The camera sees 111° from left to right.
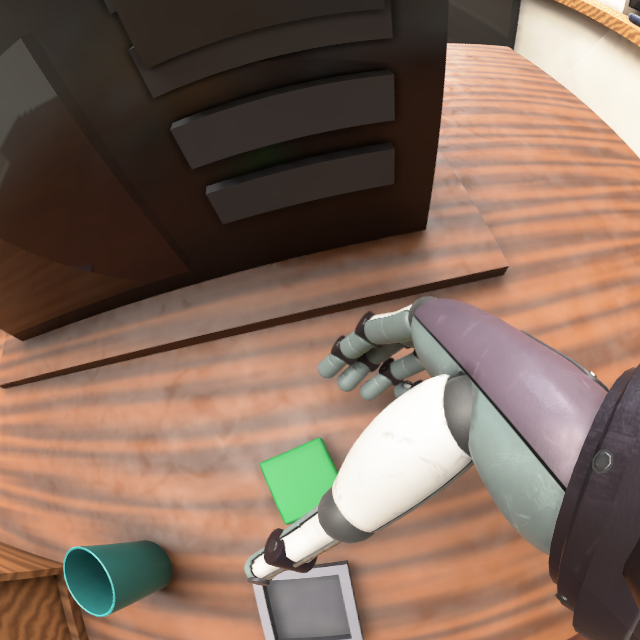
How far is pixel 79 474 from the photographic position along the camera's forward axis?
10.90 inches

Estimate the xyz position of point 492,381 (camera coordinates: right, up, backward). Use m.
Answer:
(0.040, -0.014, -0.069)

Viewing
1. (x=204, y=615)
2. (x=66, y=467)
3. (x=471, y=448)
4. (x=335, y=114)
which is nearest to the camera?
(x=471, y=448)

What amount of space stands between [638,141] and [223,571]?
1517 mm

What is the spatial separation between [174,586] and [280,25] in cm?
43.0

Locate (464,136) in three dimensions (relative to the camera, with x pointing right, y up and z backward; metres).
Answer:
(0.213, 0.271, -0.406)

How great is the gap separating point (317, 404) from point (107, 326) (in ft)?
0.848

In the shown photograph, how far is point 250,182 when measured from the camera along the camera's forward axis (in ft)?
0.721

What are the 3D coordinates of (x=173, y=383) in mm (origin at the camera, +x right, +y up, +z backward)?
(-148, -64, -308)

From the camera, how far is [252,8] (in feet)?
0.358

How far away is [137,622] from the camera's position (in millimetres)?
200

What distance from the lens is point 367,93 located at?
0.556ft

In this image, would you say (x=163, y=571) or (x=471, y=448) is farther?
(x=163, y=571)

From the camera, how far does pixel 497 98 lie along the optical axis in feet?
1.478

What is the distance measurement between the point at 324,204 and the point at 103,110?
18.6 cm

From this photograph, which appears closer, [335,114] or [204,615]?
[335,114]

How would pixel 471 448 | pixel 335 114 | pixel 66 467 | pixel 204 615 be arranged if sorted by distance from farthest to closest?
pixel 66 467 → pixel 204 615 → pixel 335 114 → pixel 471 448

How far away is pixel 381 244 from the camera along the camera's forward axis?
12.55 inches

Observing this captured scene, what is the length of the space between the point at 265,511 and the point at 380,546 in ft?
0.328

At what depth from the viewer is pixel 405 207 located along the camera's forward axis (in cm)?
28.4

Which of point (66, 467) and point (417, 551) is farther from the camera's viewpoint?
point (66, 467)

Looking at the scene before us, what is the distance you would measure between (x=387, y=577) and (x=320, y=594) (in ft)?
0.185

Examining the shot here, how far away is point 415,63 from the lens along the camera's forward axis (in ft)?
0.522
